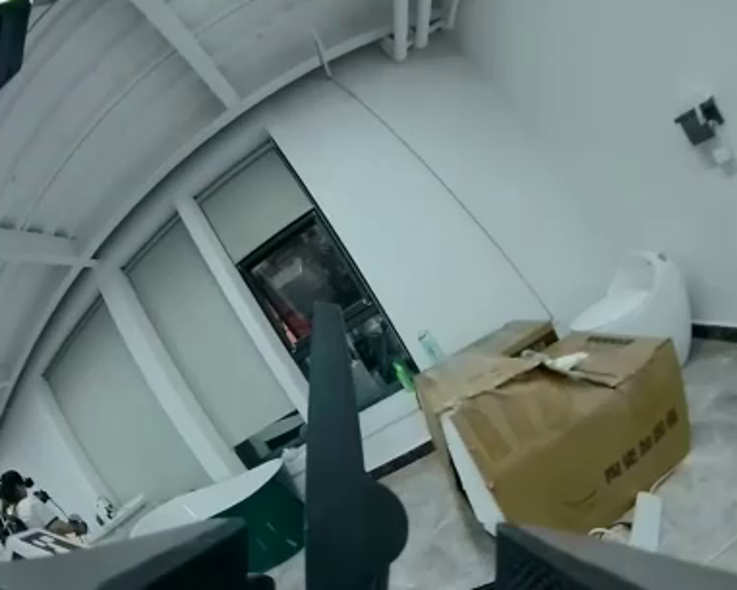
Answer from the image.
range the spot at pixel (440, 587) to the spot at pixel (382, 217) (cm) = 194.0
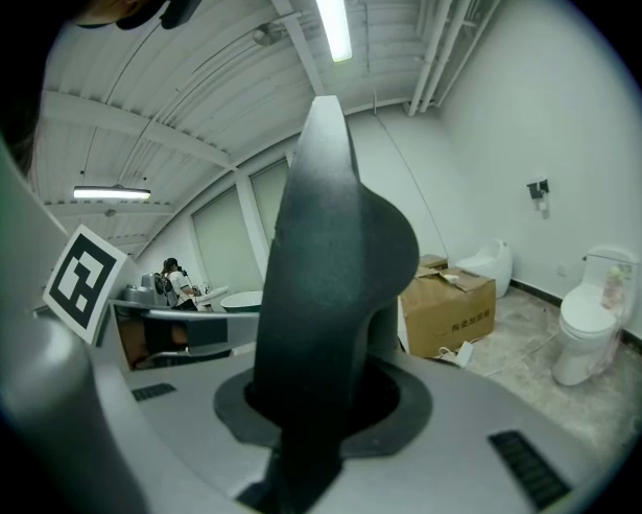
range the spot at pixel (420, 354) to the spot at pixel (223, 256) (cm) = 327.8
